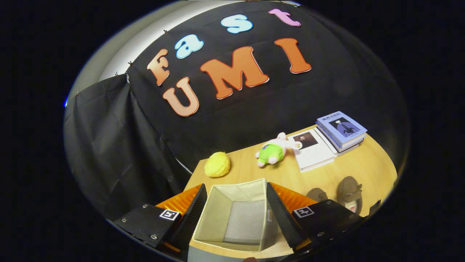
If a photographer sorted just the white book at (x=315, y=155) and the yellow-green ball into near and far layers, would the yellow-green ball go in the foreground or the background?
=> the background
Suppose scene points in front of the lens get negative z values. Which object's z is the maximum of the two, the yellow-green ball or the white book?
=> the white book
If this photo were cropped to just its right half, would most of the white book survive the crop?
=> yes
Taking error as where the robot ended minus where it should be, in image x increasing rightward: if it should be at the yellow-green ball but ended at the white book, is the error negative or positive?
=> positive
